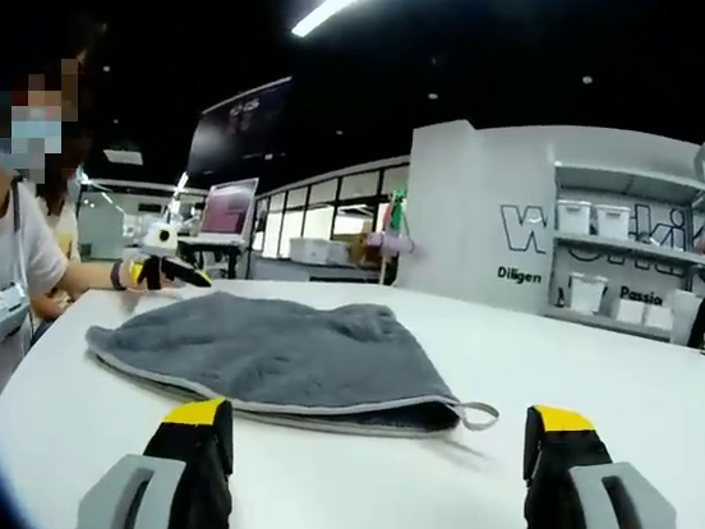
> Give the range difference of point (520,323) relative to point (291,348). [m] Roughly is fine.
0.36
> Going by depth from the camera, is point (249,369) the nearer one relative to point (599,260)? Answer yes or no.
Yes
> Assess if point (279,399) is at a larger distance from the camera than point (143,276). Answer yes or no.
No
> distance camera point (570,208)
[m] Roughly is fine.
1.48
> Estimate, in the real 3D scene, the distance from point (570,208) to point (520,323). [m] Roughly is fine.
1.53
> How far would I have to move to get from point (279,399) to point (249,369) in a straight line in m? Roughly is fine.
0.05
> Could you tell me how far apart point (599,260) and point (143,276) really are in m? Roughly is fine.
2.91
